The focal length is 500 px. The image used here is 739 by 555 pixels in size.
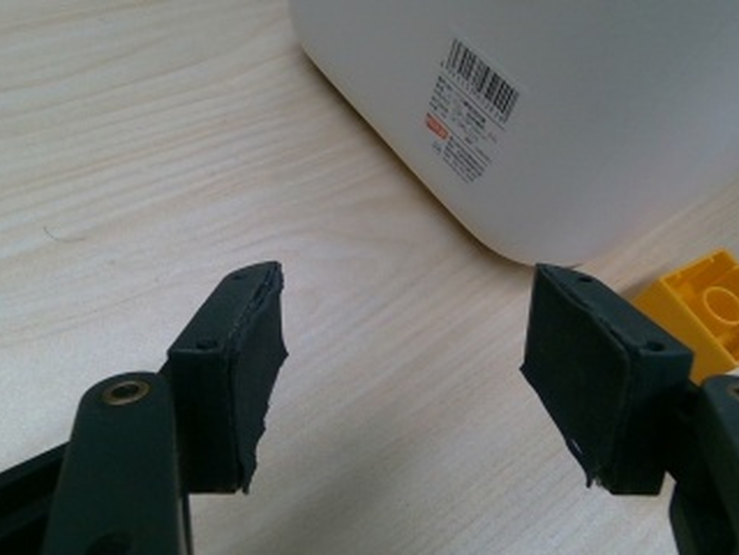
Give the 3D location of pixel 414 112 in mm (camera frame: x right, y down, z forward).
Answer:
(14, -52, 157)

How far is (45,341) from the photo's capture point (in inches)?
5.39

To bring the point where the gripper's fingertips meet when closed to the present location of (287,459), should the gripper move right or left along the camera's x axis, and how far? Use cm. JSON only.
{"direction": "left", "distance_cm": 3.0}

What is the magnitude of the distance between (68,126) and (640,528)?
224 millimetres

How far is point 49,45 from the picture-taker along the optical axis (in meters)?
0.201

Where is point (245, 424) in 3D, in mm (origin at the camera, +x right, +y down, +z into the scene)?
(-19, 23, 77)

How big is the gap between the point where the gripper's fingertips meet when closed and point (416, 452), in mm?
46

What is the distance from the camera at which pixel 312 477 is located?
129 mm

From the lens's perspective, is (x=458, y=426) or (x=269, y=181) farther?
(x=269, y=181)

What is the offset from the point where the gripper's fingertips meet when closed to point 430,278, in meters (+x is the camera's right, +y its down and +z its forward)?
(0.012, -0.007, 0.054)

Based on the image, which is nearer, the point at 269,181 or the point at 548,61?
the point at 548,61

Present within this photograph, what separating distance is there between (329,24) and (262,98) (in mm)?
42

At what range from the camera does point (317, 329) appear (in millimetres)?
151

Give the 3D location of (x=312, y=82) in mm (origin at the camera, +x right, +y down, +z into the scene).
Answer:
(-24, -83, 212)

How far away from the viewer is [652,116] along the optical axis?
0.362 ft

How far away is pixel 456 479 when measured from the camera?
0.134m

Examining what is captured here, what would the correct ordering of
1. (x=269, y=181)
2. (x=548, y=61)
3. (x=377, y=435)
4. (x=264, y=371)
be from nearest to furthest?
(x=264, y=371) → (x=548, y=61) → (x=377, y=435) → (x=269, y=181)

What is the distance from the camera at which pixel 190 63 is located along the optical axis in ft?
0.681

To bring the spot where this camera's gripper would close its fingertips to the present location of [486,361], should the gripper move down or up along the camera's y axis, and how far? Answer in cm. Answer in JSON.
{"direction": "down", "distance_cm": 1.8}

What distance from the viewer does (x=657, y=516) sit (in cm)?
13.6

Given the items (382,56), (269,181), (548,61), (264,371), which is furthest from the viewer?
(269,181)

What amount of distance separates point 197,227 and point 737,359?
0.169 meters

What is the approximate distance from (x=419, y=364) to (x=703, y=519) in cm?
9.2

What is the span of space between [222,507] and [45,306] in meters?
0.077

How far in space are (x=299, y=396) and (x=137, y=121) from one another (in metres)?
0.123

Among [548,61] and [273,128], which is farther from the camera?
[273,128]

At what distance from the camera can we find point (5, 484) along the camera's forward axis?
6.0 cm
